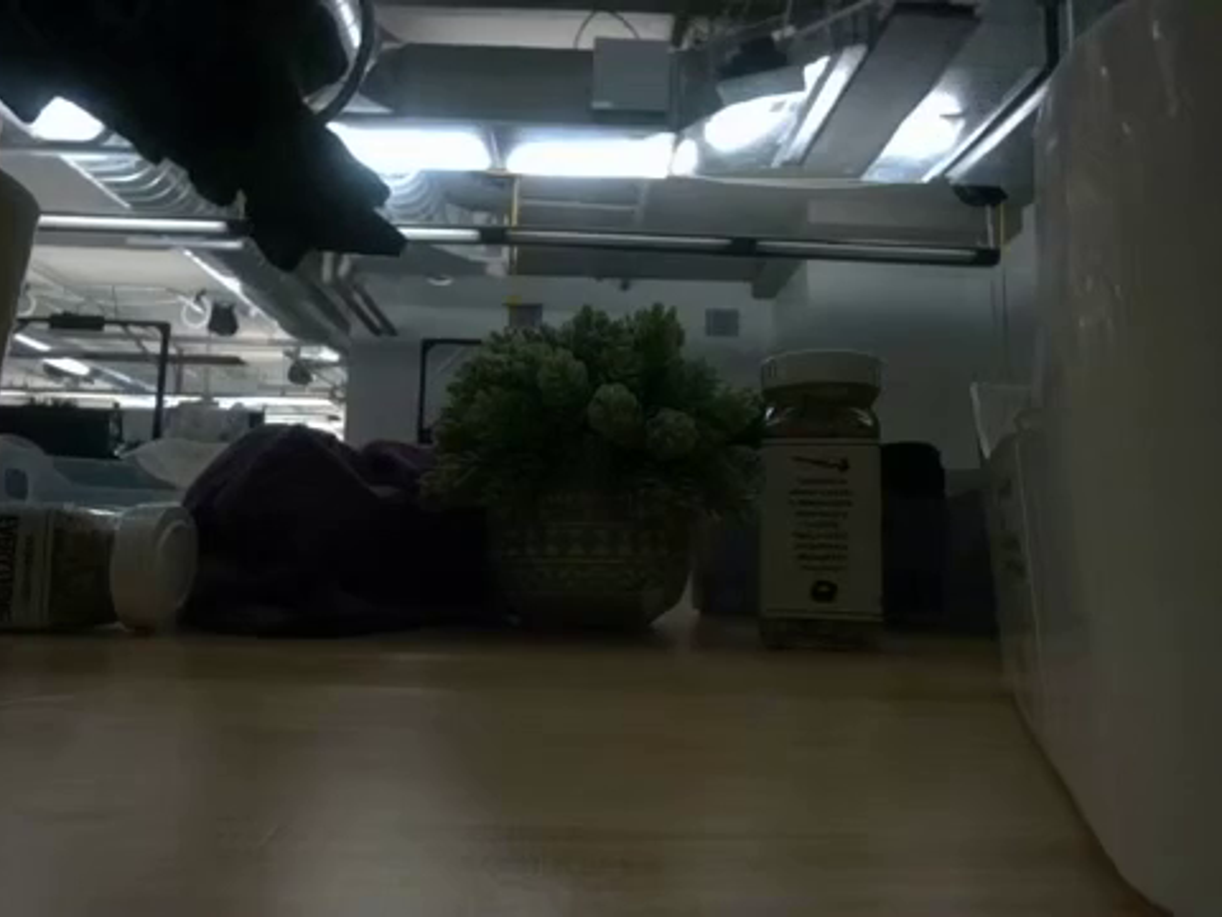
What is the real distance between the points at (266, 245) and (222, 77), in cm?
11.7
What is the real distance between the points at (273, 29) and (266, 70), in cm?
5.6
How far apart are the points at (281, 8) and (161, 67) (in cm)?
10.8
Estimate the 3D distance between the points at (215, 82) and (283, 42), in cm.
7.1
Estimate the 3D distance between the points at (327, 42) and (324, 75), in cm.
2.1
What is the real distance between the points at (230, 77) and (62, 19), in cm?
11.1
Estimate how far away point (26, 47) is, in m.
0.405
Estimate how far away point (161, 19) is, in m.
0.325
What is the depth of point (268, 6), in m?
0.408
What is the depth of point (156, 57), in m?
0.322
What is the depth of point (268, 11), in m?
0.407
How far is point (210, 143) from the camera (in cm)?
35.9
